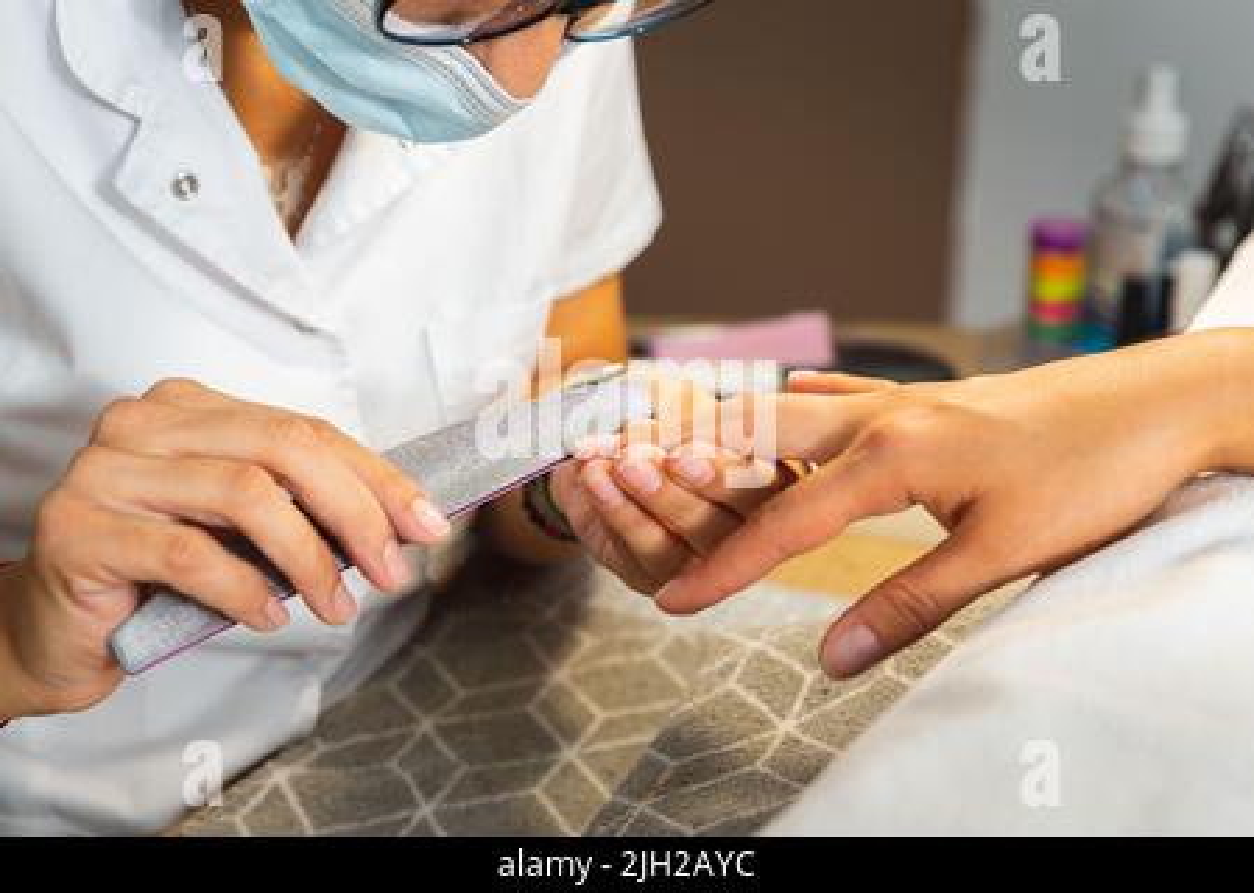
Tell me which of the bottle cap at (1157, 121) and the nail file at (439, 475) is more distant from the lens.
bottle cap
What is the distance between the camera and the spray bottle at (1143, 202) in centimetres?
122.7
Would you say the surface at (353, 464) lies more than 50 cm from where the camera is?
yes
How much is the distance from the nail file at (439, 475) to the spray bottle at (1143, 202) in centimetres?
62.2
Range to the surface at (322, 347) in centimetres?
89.3
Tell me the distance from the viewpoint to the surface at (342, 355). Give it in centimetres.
90.1
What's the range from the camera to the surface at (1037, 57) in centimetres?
134.6
